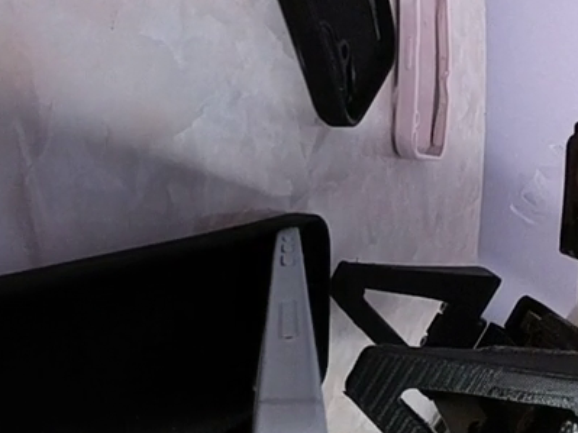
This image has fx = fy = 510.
From where the picture was taken, the spot at pixel [528, 41] is about 53.2 centimetres away.
From where the picture was taken, the spot at pixel [344, 241] is about 23.5 centimetres away.
From where the picture was taken, the spot at pixel [332, 414] is about 24.6 centimetres away.
From where the picture was taken, the spot at pixel [151, 199] is about 13.4 centimetres away.
